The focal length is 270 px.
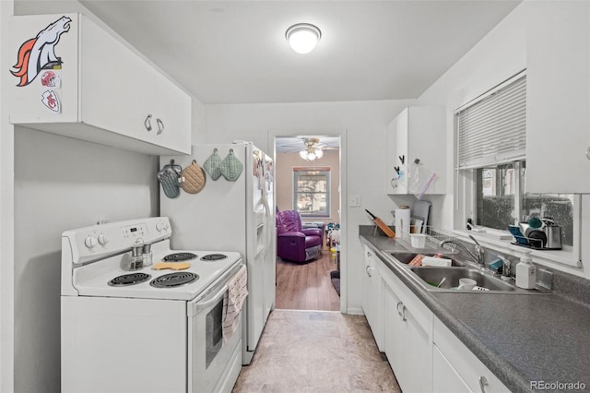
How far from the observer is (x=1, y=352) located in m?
1.10

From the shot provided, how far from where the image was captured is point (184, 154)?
2049mm

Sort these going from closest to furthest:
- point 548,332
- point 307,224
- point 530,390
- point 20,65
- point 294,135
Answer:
point 530,390, point 548,332, point 20,65, point 294,135, point 307,224

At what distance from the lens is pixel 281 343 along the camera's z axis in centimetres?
236

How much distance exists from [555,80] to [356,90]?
191cm

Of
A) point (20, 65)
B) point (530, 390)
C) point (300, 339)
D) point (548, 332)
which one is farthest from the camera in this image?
point (300, 339)

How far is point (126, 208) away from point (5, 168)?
0.77 m

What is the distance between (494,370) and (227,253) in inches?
64.7

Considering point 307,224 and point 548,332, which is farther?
point 307,224

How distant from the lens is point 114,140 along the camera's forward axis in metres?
1.47

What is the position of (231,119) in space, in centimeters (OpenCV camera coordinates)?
(-71, -87, 308)

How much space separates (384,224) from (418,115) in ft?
3.62

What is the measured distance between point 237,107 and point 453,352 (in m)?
2.87

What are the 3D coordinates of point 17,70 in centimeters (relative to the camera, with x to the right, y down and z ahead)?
(-109, -50, 108)

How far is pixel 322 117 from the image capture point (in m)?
3.01

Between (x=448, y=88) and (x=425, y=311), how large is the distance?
1834 mm

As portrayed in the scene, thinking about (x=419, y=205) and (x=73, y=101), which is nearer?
(x=73, y=101)

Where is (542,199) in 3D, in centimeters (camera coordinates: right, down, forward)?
(131, 2, 144)

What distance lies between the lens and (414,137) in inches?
90.7

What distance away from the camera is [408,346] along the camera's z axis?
5.01ft

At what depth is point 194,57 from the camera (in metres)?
2.03

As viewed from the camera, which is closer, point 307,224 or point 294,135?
point 294,135

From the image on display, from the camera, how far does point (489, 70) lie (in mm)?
1700
